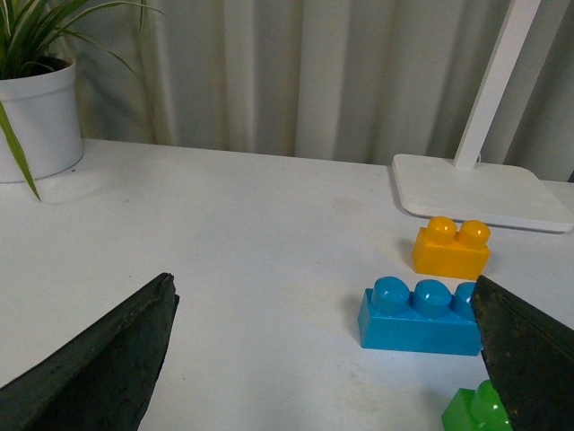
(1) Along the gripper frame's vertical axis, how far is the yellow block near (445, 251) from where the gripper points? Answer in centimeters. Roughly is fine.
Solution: down by 14 centimeters
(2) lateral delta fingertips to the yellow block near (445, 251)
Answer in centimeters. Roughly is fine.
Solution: right by 15 centimeters
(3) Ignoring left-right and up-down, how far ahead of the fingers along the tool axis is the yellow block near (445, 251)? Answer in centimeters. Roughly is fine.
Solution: 21 centimeters
